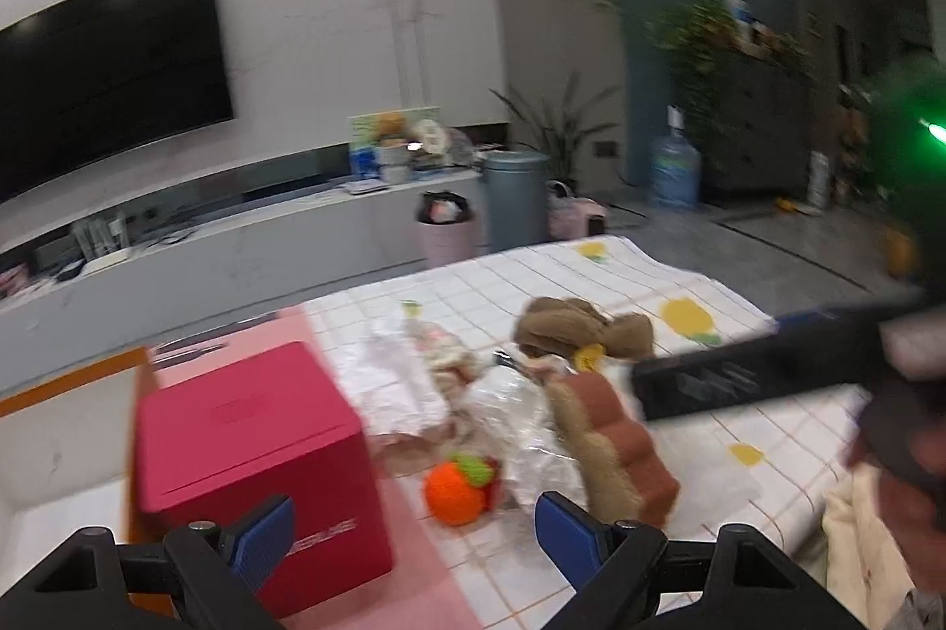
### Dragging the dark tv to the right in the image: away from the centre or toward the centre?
Toward the centre.

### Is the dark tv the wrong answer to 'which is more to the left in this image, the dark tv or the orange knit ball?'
No.

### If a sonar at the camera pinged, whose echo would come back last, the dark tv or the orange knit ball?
The dark tv.

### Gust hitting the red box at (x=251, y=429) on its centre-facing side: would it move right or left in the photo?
Left.

